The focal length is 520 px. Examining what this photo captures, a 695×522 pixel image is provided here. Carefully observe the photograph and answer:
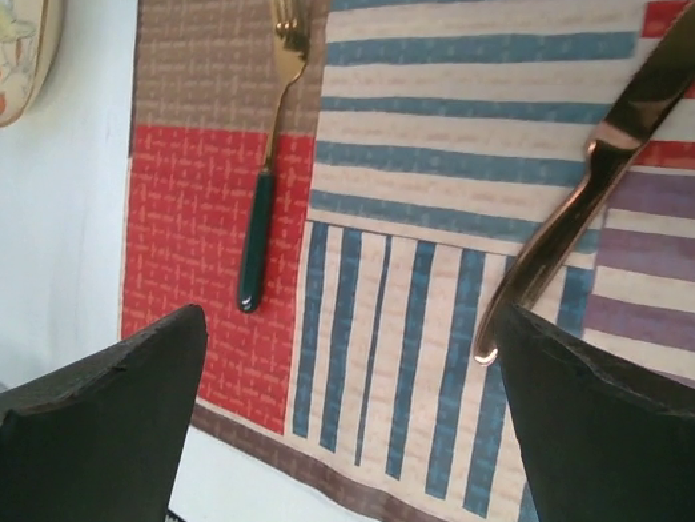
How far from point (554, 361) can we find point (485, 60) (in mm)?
168

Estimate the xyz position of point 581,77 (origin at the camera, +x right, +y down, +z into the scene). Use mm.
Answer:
(96, -75, 210)

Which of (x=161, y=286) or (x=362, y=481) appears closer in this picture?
(x=362, y=481)

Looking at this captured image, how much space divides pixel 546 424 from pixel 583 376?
0.075 feet

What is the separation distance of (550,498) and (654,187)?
0.14 m

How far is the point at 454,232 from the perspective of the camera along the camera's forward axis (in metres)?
0.25

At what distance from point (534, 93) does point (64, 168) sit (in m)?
0.37

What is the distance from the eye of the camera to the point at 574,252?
21.7cm

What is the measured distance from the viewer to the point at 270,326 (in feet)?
1.03

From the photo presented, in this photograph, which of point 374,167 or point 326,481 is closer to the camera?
point 374,167

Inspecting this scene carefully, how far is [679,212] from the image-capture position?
0.639 feet

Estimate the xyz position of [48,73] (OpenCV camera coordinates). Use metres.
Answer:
(-0.244, -0.153, 0.423)

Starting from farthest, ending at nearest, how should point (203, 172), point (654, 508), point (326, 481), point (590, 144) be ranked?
point (203, 172) → point (326, 481) → point (590, 144) → point (654, 508)

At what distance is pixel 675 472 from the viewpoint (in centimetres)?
6.7

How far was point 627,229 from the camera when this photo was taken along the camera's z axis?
0.673ft

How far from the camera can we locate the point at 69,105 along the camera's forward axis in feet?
1.35

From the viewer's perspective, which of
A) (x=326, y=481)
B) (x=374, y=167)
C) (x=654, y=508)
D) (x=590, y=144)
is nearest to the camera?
(x=654, y=508)

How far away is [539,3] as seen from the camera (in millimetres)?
216

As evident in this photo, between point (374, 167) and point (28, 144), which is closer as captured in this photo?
point (374, 167)

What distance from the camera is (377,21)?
0.848ft

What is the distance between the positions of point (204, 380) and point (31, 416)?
0.945 feet

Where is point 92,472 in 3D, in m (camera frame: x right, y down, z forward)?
(-0.041, 0.034, 0.085)

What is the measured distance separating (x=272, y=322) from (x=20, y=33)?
1.112 feet
